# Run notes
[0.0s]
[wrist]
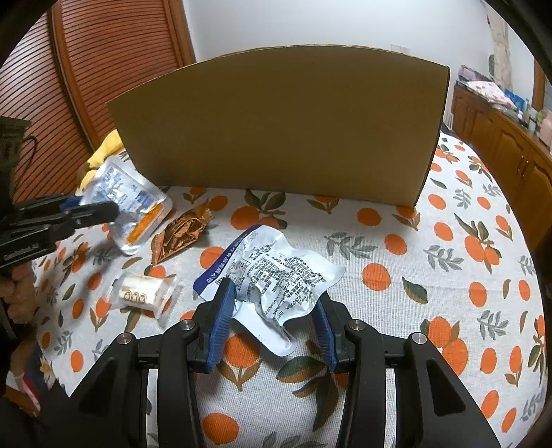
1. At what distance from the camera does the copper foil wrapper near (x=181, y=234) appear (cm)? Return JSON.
{"result_cm": 15.7}
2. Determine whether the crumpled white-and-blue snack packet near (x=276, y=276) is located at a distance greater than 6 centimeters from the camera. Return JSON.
{"result": true}
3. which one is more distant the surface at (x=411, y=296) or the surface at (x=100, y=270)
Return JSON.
{"result": "surface at (x=100, y=270)"}
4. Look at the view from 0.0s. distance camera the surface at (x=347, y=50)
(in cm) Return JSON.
{"result_cm": 9.0}
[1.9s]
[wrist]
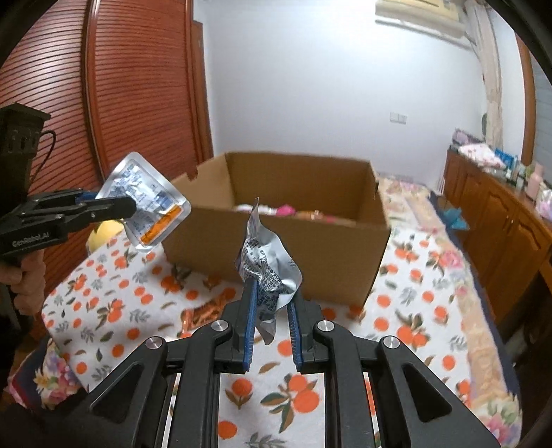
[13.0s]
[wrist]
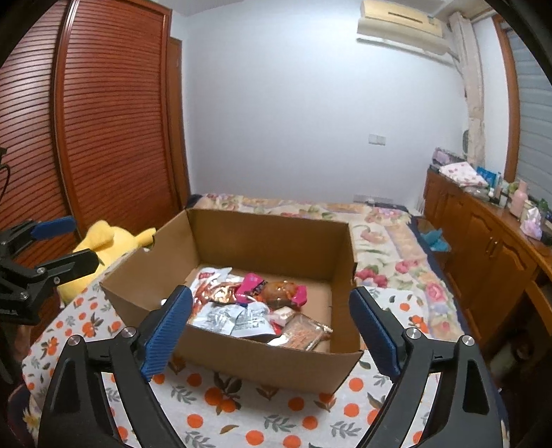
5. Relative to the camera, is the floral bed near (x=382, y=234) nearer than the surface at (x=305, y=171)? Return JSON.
{"result": true}
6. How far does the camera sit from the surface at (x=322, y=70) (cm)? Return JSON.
{"result_cm": 156.5}
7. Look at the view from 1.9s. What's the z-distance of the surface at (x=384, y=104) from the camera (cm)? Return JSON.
{"result_cm": 160.5}
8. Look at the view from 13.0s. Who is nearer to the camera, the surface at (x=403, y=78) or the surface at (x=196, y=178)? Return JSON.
{"result": "surface at (x=403, y=78)"}
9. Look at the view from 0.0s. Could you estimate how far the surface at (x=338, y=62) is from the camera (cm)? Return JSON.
{"result_cm": 9.7}
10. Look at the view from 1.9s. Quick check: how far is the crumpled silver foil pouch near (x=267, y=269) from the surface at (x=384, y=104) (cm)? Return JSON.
{"result_cm": 212.9}
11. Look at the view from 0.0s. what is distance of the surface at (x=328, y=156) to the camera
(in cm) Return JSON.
{"result_cm": 15.3}
